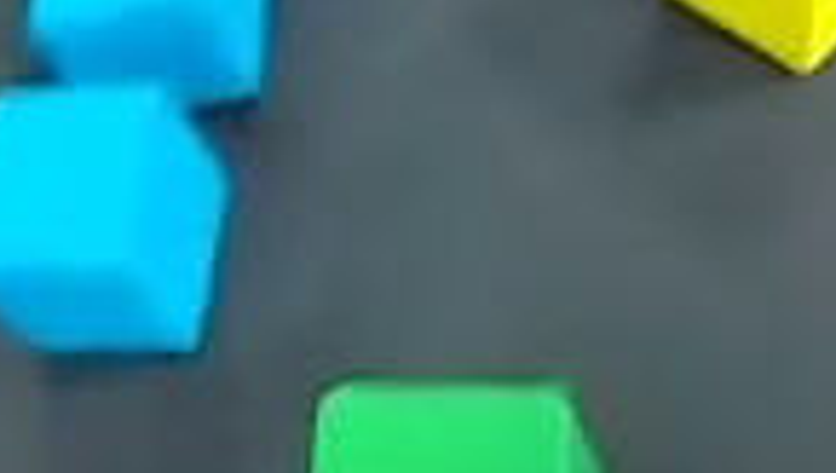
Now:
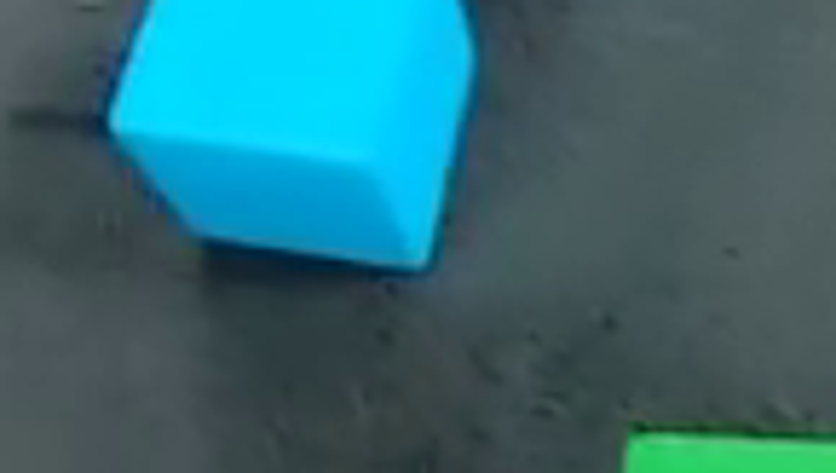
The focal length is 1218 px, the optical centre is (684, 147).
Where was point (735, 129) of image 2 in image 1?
[423, 206]
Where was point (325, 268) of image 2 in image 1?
[126, 359]
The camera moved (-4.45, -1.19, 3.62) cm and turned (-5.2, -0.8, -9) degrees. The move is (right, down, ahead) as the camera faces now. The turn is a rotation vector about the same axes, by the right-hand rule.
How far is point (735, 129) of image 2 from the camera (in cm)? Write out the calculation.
In image 1: (423, 206)
Lens distortion: small
Corrected for the turn = (423, 206) rotated by (5.2, 0.8, 9) degrees = (443, 56)
Parallax in x = 443 − 735 = -292 px
Pixels from centre = 443 − 684 = -241 px
Depth = (focal length × move right − pixels from centre × move ahead) ÷ parallax = (1218 × (-4.45) − (-241) × 3.62) ÷ (-292) = (-5420.1 − (-872.42)) ÷ (-292) = -4547.68 ÷ (-292) = 15.6 cm
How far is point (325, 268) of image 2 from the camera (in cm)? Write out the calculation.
In image 1: (126, 359)
Lens distortion: too large to triangulate
Depth by eye ≈ 14.4 cm
